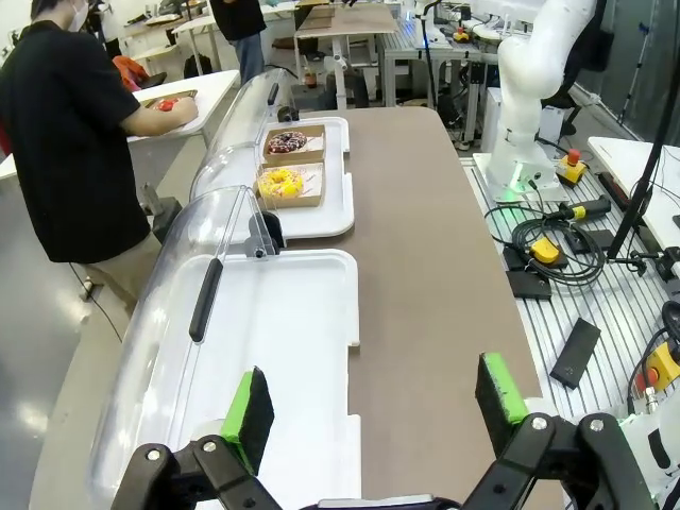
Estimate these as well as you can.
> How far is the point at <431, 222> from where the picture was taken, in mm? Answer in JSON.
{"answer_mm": 696}
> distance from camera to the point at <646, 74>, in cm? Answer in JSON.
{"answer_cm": 231.7}
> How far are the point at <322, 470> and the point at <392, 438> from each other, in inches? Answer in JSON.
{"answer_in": 3.7}
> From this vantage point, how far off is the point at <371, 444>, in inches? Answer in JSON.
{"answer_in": 16.9}
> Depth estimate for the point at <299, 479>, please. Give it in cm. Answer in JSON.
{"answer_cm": 39.6}
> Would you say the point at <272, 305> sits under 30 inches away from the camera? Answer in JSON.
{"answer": true}
